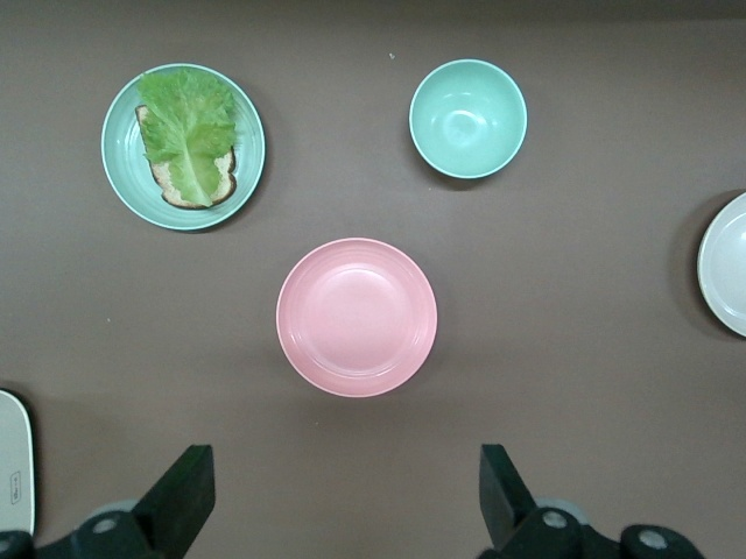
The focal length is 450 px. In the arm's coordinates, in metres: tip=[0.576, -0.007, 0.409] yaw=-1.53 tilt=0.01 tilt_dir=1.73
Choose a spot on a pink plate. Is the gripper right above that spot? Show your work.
Pink plate: pixel (356, 305)
Where the gripper would land: (372, 304)
Offset right in the picture ≈ -0.022 m
Offset up in the picture ≈ -0.001 m
Picture right, in the arm's axes = (cos(yaw), sin(yaw)) = (cos(-1.53), sin(-1.53)) = (0.041, -0.999)
Picture up, in the arm's axes = (-sin(yaw), cos(yaw)) = (0.999, 0.041)
Move = offset right × picture right + offset up × picture up = -0.022 × (0.041, -0.999) + (-0.001) × (0.999, 0.041) = (-0.002, 0.022) m
Target = tip + move = (0.576, -0.007) + (-0.002, 0.022) = (0.574, 0.015) m
Distance to move = √((-0.002)² + 0.022²) = 0.022 m
Lined up (within 0.02 m)? 0.022 ≥ 0.02, so no
